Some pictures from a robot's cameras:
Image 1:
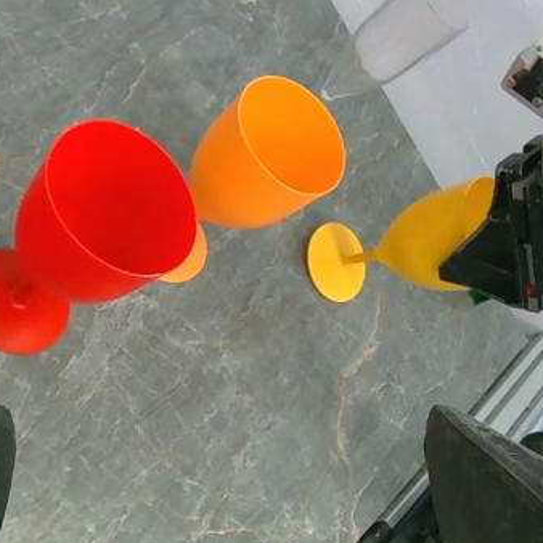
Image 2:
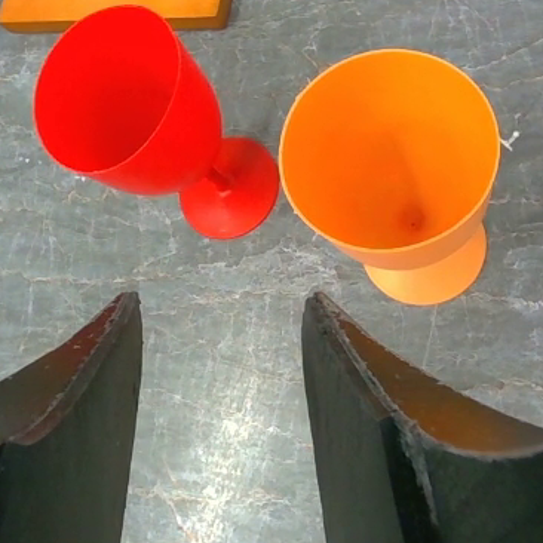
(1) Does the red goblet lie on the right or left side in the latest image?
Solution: left
